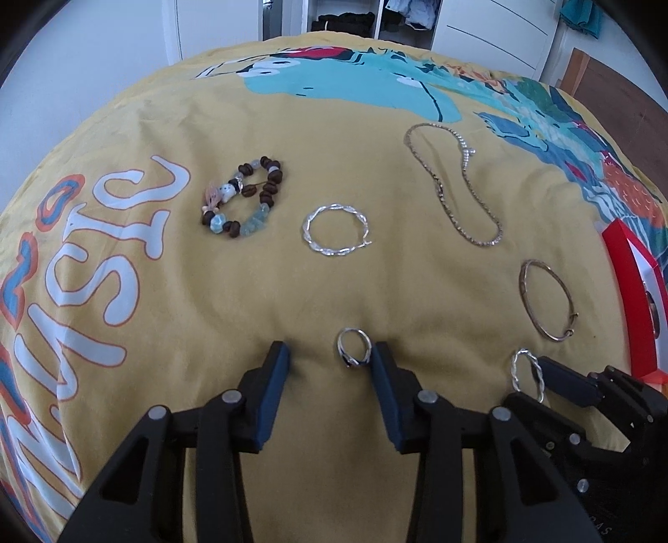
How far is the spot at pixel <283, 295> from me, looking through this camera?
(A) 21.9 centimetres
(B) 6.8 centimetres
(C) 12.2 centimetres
(C)
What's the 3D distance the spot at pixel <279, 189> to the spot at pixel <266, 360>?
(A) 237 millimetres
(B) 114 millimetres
(B)
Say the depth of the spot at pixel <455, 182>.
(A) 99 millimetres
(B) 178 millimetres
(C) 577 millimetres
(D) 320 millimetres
(B)
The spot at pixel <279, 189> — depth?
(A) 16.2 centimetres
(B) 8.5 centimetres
(A)
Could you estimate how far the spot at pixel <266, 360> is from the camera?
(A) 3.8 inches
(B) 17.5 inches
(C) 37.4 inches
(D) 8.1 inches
(A)
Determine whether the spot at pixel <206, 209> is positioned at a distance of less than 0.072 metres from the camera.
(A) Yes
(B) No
(B)
